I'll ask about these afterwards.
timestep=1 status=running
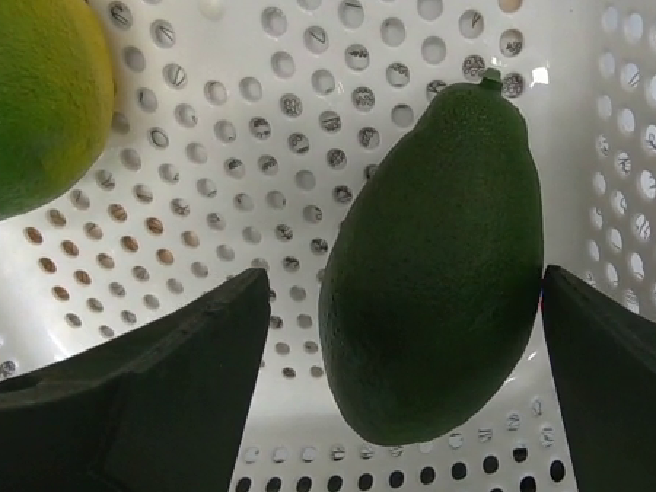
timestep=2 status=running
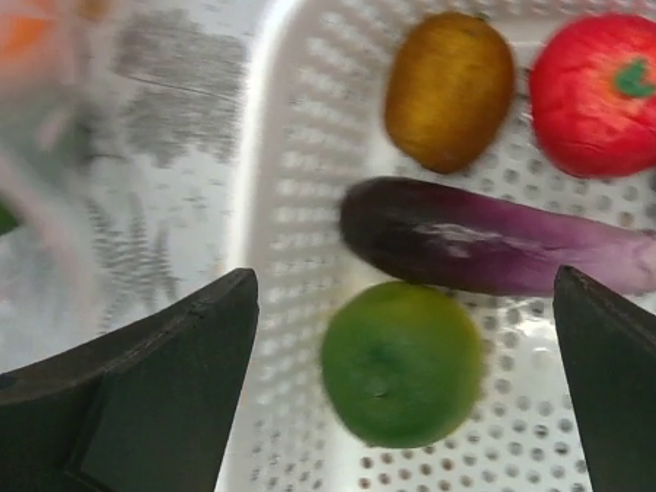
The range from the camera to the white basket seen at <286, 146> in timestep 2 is 23.0 centimeters.
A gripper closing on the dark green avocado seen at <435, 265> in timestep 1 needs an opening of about 5.3 centimeters.
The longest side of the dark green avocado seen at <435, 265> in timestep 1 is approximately 8.5 centimeters.
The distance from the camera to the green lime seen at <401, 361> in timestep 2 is 23.4 centimeters.
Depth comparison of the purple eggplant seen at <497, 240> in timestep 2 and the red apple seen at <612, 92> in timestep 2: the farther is the purple eggplant.
